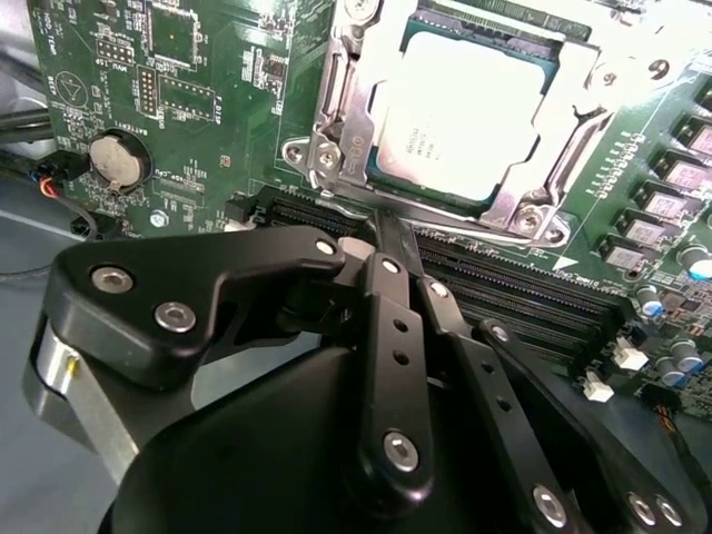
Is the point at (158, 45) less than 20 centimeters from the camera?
Yes.

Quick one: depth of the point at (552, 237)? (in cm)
15.5 centimeters.

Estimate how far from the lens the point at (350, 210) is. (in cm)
16.2 centimeters.

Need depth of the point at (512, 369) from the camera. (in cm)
10.9 centimeters.

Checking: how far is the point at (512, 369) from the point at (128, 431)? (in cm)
8.5 centimeters.

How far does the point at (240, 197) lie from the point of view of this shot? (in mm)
161 millimeters.

